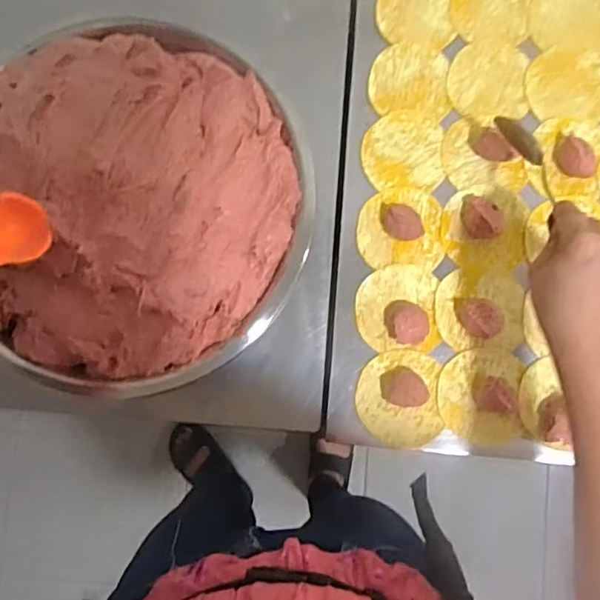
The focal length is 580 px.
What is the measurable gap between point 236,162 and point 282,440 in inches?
37.67

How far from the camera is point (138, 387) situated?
1.346ft

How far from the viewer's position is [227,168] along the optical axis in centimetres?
41.0

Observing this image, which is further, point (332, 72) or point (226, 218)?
point (332, 72)

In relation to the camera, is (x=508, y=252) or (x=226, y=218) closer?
(x=226, y=218)

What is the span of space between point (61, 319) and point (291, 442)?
93.2cm

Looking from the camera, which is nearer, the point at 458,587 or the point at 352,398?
the point at 458,587

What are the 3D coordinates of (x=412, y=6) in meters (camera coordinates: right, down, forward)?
(0.108, -0.280, 0.557)

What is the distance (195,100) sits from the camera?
16.72 inches

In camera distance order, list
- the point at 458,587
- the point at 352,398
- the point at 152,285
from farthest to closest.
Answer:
1. the point at 352,398
2. the point at 458,587
3. the point at 152,285

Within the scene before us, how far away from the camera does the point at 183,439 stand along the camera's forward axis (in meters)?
1.26

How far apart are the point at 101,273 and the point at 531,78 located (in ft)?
1.41

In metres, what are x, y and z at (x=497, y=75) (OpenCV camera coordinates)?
(0.185, -0.210, 0.548)

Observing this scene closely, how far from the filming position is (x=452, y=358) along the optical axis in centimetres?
52.1

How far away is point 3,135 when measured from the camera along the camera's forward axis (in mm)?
394

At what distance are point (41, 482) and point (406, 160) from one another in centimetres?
112.2

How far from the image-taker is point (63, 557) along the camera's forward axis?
4.170 feet

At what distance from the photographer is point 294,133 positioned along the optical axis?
43.3cm

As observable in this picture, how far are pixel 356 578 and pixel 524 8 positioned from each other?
524 millimetres

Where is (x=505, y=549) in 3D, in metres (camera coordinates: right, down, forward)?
(0.394, 0.477, 1.118)

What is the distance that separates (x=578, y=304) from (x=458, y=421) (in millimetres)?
164

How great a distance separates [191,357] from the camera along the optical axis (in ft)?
1.37

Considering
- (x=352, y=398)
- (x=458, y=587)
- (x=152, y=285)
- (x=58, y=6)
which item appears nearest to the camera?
(x=152, y=285)
